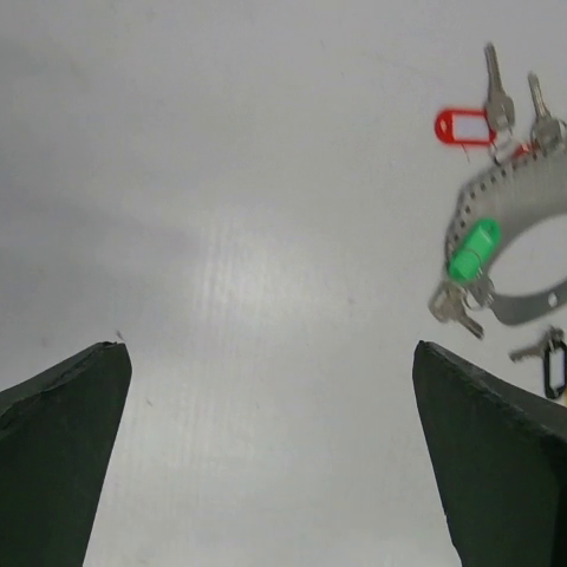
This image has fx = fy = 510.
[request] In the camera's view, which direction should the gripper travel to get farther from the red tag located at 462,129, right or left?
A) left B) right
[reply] A
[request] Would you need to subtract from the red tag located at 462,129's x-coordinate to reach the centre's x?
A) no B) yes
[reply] B
